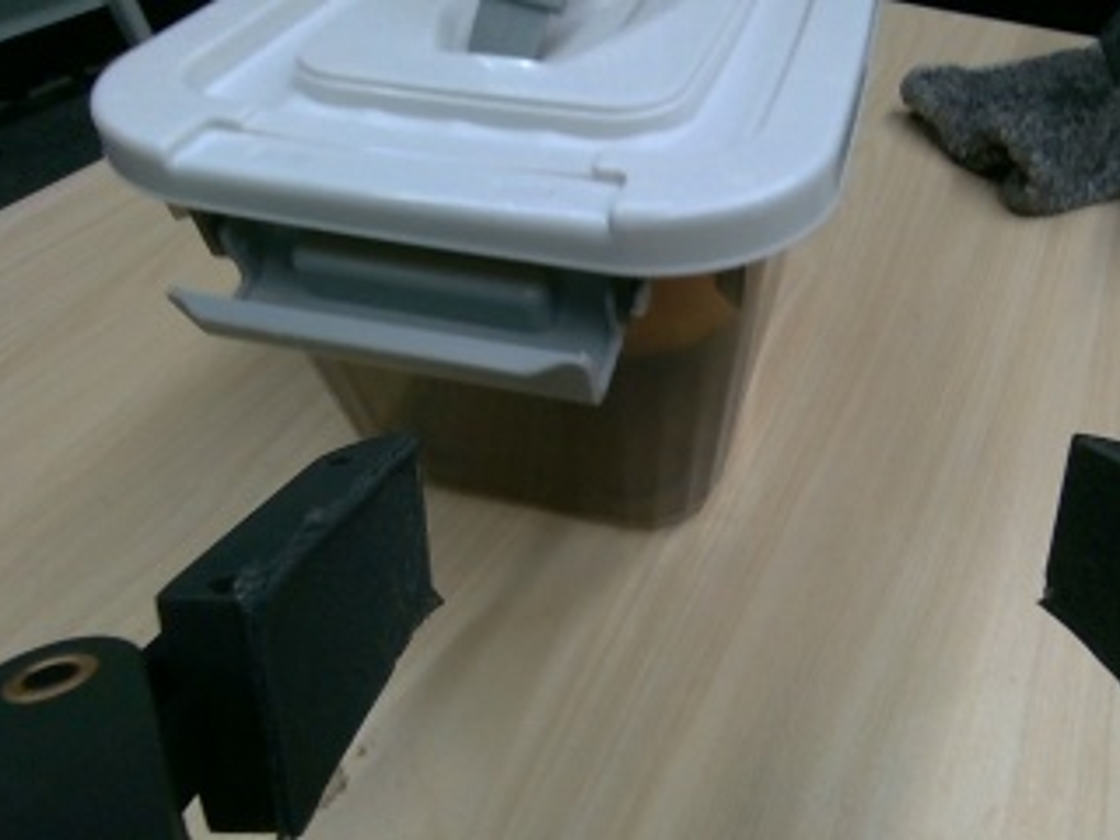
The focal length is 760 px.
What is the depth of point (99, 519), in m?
0.251
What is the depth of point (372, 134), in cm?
16.6
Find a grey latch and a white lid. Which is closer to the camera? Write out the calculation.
Grey latch: at (505, 36), depth ≈ 17.9 cm
White lid: at (631, 155), depth ≈ 14.8 cm
Depths: 14.8 < 17.9
Answer: white lid
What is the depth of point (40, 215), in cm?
37.0
